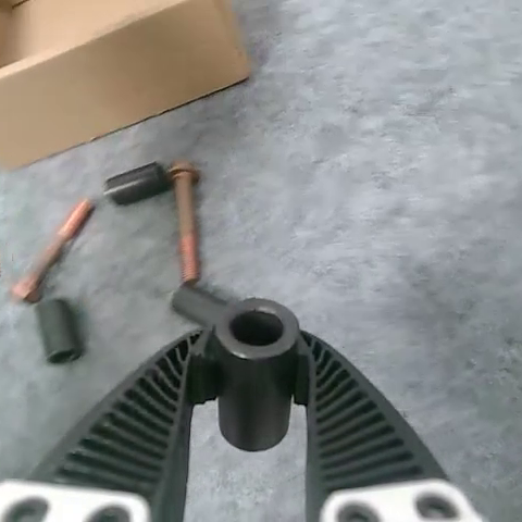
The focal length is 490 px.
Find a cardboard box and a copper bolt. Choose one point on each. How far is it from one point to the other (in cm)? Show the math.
Cardboard box: at (63, 73), depth ≈ 28.1 cm
Copper bolt: at (27, 290), depth ≈ 27.7 cm
Offset across the image ≈ 12.4 cm
Depth offset = 28.1 - 27.7 = 0.4 cm
Distance = sqrt(offset across the image^2 + depth offset^2) = sqrt(12.4^2 + 0.4^2) = 12.4 cm
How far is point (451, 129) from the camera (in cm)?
26.5
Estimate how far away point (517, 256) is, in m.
0.230
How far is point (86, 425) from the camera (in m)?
0.091
